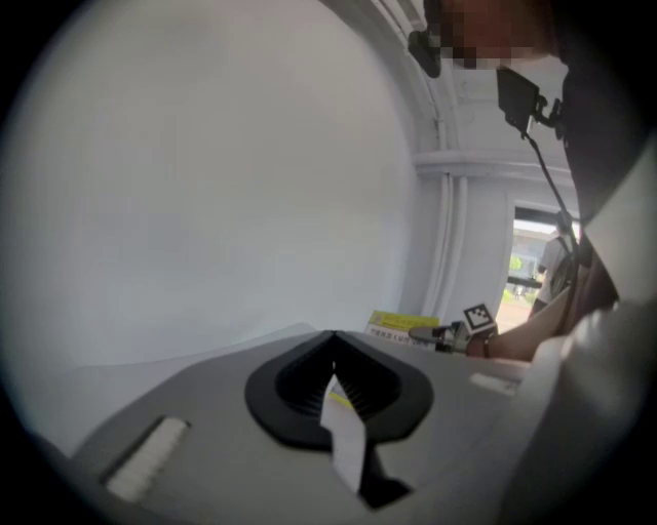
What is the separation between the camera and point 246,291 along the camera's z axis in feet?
1.354

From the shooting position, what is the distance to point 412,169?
4.130 feet

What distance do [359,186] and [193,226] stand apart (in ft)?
2.245

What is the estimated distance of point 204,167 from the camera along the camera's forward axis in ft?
0.892

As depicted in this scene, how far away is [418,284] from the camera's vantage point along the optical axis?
5.533 feet

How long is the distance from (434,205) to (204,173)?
1.955m

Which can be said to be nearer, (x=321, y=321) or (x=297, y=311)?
(x=297, y=311)

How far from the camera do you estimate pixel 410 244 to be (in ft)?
4.796

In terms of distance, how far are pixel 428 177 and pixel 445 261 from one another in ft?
3.200

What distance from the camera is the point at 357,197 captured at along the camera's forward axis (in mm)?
707

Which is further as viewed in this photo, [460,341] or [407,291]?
[407,291]

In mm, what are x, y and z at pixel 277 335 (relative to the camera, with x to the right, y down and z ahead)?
(-185, 267, 501)

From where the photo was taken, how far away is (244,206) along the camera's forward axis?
0.367 meters

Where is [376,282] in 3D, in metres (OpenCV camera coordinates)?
(0.312, 0.148, 1.015)

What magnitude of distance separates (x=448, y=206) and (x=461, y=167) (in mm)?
408

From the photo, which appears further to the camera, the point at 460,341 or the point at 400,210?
the point at 400,210

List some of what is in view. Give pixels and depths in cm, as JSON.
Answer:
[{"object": "yellow book", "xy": [395, 322], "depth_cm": 38.0}]

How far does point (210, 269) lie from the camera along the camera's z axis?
33.2cm
